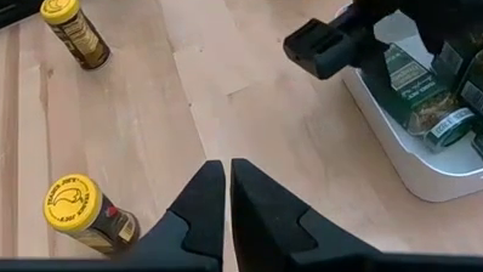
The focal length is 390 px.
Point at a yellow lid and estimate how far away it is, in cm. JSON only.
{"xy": [73, 198], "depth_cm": 32.9}
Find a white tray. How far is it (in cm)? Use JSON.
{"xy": [443, 176], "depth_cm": 29.1}
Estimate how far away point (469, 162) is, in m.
0.35
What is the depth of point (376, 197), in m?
0.36
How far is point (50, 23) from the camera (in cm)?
48.5
